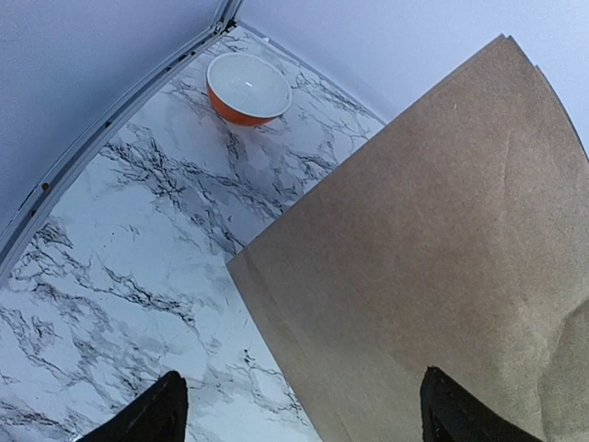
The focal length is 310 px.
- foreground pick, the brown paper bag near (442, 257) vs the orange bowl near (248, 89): brown paper bag
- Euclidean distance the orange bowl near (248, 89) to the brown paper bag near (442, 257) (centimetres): 36.7
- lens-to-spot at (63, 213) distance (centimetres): 25.3
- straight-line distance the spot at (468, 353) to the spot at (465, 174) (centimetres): 8.6
